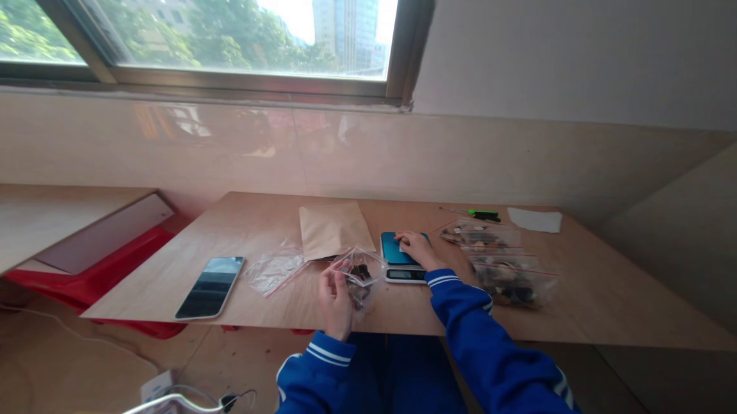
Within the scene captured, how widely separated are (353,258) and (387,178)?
0.395m

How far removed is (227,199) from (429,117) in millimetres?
748

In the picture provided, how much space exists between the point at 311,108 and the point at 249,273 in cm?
56.3

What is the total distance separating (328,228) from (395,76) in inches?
20.13

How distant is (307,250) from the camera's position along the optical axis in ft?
1.599

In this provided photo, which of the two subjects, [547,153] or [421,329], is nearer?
[421,329]

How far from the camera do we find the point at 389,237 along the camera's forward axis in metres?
0.551

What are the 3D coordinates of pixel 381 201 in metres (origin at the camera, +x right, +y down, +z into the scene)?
(0.048, -0.025, 0.786)

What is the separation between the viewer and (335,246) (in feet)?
1.629

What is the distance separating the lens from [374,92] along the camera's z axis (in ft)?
1.672

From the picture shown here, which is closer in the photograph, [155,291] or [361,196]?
[155,291]

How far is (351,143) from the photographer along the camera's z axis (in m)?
0.637

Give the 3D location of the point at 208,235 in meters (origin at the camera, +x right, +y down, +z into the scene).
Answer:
(-0.448, 0.106, 0.557)

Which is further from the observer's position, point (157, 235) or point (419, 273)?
point (157, 235)

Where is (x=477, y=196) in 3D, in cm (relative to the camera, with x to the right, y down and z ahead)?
(38.0, -4.8, 72.5)

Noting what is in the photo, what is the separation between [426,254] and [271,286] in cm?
34.1

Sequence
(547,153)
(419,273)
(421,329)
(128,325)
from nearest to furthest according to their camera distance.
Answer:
(421,329)
(419,273)
(547,153)
(128,325)

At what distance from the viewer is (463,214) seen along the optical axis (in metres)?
0.697

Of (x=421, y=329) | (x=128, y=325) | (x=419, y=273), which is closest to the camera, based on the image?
(x=421, y=329)

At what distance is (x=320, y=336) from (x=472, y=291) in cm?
25.7

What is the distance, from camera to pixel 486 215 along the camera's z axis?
2.242 ft

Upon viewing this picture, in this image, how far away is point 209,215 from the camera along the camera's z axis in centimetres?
63.6

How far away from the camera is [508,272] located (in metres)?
0.460
